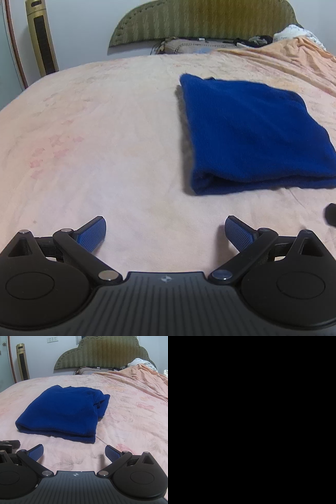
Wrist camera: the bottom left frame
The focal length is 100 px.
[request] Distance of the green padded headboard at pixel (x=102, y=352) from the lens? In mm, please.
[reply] 1267
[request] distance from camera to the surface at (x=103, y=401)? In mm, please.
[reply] 305
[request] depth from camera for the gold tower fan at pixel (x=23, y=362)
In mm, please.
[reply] 958
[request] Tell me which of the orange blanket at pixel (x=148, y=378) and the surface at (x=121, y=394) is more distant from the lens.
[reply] orange blanket at pixel (x=148, y=378)
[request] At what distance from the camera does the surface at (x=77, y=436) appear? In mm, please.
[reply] 198
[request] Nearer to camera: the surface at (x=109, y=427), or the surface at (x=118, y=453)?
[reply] surface at (x=118, y=453)
